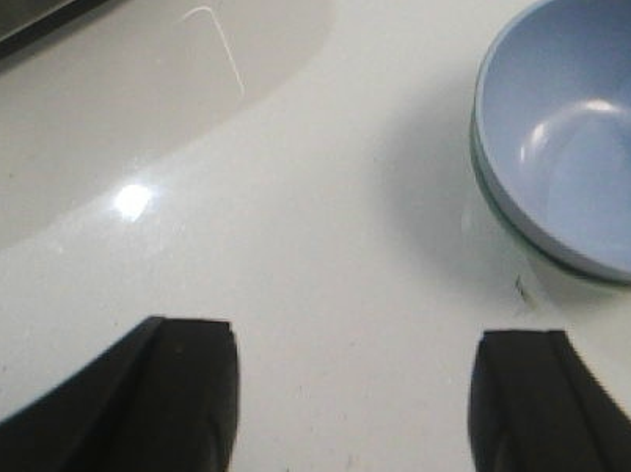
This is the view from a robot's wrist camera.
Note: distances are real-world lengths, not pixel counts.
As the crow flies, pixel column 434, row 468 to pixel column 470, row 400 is 9.0 inches.
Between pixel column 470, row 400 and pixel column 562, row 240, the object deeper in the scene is pixel column 562, row 240.
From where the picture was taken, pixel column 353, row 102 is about 15.6 inches away.
